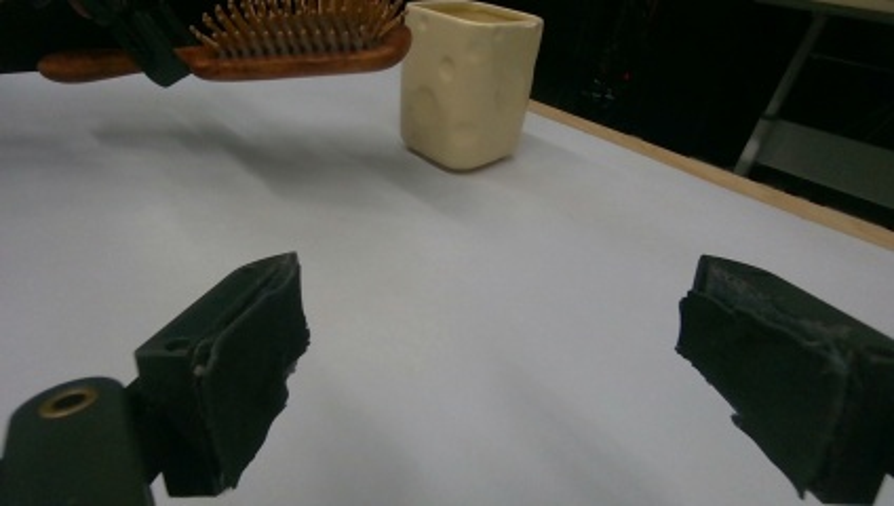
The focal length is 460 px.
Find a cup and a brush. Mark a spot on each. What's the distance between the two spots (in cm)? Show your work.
Cup: at (469, 83), depth ≈ 31.7 cm
Brush: at (285, 41), depth ≈ 26.9 cm
Offset in the image plane ≈ 11.1 cm
Depth offset = 31.7 − 26.9 = 4.8 cm
Distance = √(offset in the image plane² + depth offset²) = √(11.1² + 4.8²) = 12.1 cm
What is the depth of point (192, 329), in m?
0.07
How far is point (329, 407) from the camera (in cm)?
18.3
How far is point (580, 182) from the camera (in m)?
0.37
